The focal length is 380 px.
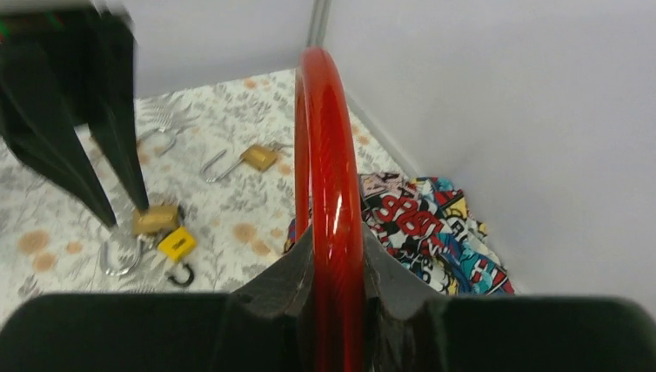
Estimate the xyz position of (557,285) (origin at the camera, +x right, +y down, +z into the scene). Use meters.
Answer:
(0.394, 0.171, 0.629)

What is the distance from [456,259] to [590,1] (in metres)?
0.419

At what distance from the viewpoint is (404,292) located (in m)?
0.078

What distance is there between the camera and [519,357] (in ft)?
0.100

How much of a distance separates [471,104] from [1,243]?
766mm

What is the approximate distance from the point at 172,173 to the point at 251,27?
39.0cm

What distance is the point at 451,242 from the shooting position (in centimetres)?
64.8

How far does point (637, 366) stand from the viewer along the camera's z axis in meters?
0.030

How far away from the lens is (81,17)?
8.39 inches

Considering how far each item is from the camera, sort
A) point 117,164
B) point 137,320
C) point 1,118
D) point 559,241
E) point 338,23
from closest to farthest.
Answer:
point 137,320
point 1,118
point 117,164
point 559,241
point 338,23

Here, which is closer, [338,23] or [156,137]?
[156,137]

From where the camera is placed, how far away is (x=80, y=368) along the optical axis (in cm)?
3.2

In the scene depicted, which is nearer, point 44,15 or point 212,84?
point 44,15

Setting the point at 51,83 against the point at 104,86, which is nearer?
the point at 51,83

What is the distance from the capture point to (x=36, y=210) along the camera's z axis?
596mm

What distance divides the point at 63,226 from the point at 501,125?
28.26 inches

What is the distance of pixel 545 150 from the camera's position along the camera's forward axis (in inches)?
22.39

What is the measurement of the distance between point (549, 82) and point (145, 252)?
2.158ft

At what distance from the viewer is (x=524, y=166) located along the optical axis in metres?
0.608

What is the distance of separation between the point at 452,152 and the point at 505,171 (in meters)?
0.113

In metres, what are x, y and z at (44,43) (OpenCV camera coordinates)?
(-0.151, -0.076, 0.204)

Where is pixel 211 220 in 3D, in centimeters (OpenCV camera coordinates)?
(-19.7, 5.9, 64.7)

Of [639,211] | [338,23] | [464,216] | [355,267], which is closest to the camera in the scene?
[355,267]
